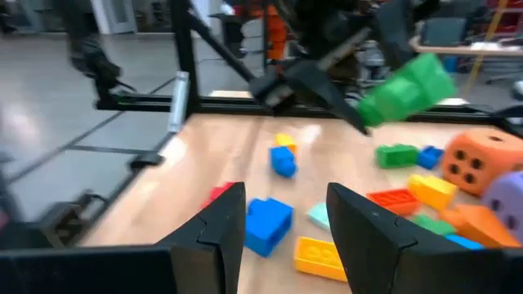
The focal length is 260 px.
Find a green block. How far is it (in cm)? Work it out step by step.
Location: (395, 156)
Endpoints: (376, 156), (416, 156)
Span in pixels = 416 − 376 = 40 px
True span ≈ 6.8 cm
Distance from the camera = focal length × true span / span in pixels = 260 × 6.8 / 40 = 44.2 cm
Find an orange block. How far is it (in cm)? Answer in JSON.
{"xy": [478, 225], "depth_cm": 30.7}
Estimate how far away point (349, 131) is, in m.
0.59
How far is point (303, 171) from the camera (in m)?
0.46
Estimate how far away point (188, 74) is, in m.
0.63
